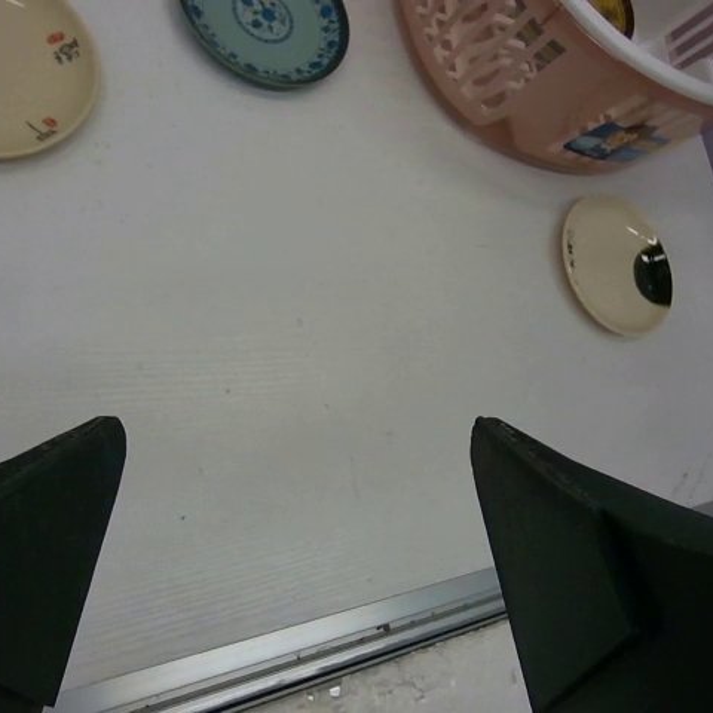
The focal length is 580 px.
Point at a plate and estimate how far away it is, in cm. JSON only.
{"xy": [614, 253], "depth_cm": 58.8}
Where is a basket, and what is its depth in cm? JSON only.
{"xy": [568, 95], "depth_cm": 46.2}
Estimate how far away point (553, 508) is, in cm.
9.7
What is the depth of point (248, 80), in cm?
45.7
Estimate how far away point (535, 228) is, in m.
0.55
